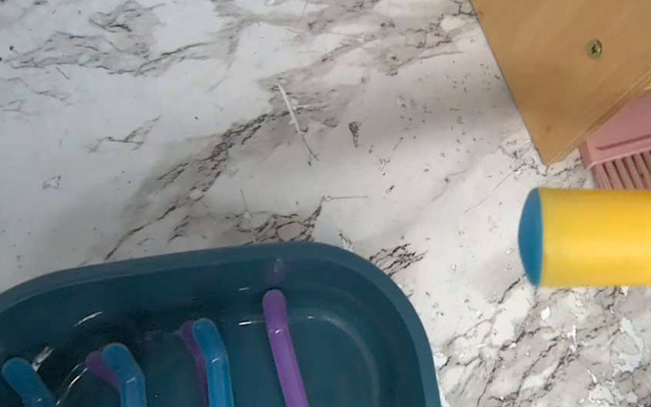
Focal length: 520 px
How far does the surface at [108, 41] sit from the surface at [126, 305]?
A: 147 mm
B: 280 mm
A
For this image, determine the depth of the surface at [406, 153].
A: 282 mm
B: 603 mm
C: 1286 mm
A
Give me the depth of the surface at [108, 41].
A: 162 mm
B: 87 mm
C: 302 mm
C
Which one is closer up, the surface at [126, 305] or the surface at [576, 202]?
A: the surface at [576, 202]
B: the surface at [126, 305]
A
Is distance camera to the surface at [361, 276] smaller than 300 mm?
A: No
B: Yes
B
Tell me how far into the scene the surface at [295, 83] sits, measured from the camera.
A: 498 mm
B: 295 mm
C: 841 mm
B
Depth estimate for the surface at [201, 139], please.
A: 285 mm
B: 440 mm
A
